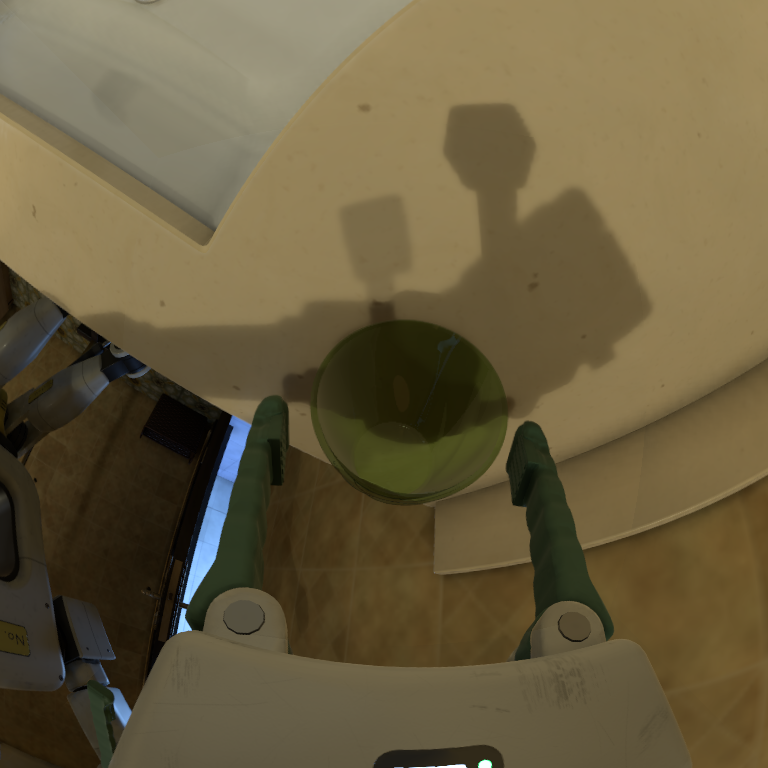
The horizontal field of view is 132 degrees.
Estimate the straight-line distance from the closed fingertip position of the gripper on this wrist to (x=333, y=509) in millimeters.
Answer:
403

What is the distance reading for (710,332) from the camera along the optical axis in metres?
0.138

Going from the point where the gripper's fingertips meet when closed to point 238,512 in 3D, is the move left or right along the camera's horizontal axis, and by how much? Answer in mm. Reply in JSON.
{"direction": "left", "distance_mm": 55}

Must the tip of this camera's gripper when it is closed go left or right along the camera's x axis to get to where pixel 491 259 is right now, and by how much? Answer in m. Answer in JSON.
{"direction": "right", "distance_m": 0.037}

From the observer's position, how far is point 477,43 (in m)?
0.065

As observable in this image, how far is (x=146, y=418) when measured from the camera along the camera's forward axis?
1.655m

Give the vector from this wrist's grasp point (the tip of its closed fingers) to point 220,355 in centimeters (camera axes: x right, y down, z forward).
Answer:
(-11.4, -4.6, 2.1)

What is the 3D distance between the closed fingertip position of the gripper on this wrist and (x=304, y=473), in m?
0.541

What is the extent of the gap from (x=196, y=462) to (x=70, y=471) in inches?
31.70

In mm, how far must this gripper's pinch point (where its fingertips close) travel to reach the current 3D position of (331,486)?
429

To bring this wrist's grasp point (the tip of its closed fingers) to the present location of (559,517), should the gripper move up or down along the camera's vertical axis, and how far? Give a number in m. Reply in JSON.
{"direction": "down", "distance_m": 0.019}

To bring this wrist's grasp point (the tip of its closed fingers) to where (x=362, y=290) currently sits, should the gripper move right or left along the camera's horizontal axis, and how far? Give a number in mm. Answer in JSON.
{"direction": "left", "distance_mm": 20}

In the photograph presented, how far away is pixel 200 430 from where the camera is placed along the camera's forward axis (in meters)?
1.736

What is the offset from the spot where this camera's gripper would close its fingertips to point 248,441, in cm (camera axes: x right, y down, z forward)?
(-6.7, -0.4, -4.3)

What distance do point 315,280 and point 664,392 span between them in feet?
0.815

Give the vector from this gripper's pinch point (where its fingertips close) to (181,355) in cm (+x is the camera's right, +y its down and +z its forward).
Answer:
(-14.7, -4.7, 2.3)

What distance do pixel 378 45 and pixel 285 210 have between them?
0.076 metres

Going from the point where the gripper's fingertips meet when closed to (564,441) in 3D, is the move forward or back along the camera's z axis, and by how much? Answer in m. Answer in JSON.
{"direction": "forward", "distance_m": 0.068}

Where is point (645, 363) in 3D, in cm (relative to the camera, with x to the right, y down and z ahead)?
(16.7, -1.3, 16.7)

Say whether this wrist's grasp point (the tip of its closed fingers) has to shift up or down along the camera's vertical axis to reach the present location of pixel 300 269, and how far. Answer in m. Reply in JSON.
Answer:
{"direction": "up", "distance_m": 0.081}
